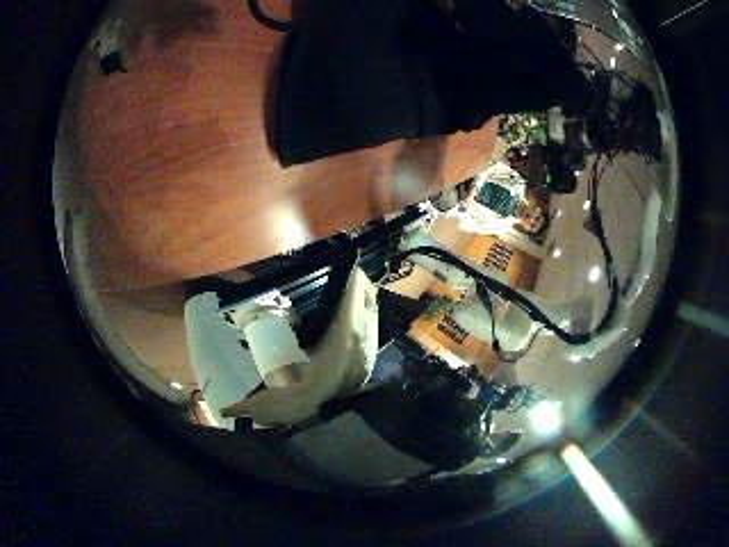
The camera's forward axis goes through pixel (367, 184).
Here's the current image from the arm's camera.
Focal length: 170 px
In camera coordinates, point [440, 267] has a depth of 16.2 inches.
In camera coordinates, point [322, 199] has a depth of 8.0 inches.
In camera coordinates, point [422, 140] has a depth of 11.6 inches.
In camera coordinates, point [477, 137] has a depth of 19.5 inches.
In camera coordinates, point [433, 297] has a depth of 154.5 inches.
In camera coordinates, point [408, 172] has a depth of 11.9 inches.
